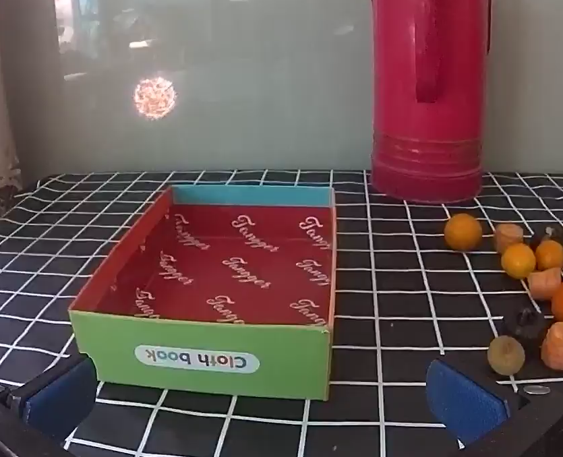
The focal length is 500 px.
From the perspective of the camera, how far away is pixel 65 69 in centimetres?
70.5

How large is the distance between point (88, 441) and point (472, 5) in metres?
0.55

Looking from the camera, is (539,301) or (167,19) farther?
(167,19)

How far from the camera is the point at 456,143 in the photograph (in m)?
0.56

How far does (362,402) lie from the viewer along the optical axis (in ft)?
0.95

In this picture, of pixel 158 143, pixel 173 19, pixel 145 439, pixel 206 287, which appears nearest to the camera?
pixel 145 439

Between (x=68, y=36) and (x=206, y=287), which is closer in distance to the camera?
(x=206, y=287)

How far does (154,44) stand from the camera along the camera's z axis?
2.235 feet

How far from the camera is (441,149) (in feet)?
1.83

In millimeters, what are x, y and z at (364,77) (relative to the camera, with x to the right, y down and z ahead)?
(116, -209, 670)

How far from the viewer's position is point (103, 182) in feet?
2.27

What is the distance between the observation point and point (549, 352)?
0.30 metres

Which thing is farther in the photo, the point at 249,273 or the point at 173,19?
the point at 173,19

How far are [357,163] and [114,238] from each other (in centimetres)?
36.4

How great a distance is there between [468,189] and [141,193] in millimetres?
415

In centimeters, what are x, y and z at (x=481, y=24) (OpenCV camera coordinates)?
(23.1, -23.5, 51.5)

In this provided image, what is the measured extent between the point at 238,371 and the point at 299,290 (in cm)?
13.6

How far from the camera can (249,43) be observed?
0.67 meters

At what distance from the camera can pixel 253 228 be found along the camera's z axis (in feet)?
1.63

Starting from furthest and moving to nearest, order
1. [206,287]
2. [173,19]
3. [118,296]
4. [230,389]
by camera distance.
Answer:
[173,19]
[206,287]
[118,296]
[230,389]

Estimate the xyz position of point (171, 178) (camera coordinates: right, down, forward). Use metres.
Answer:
(-0.153, -0.069, 0.691)

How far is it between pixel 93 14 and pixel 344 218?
1.587 feet

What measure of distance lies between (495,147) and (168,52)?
49.4 centimetres
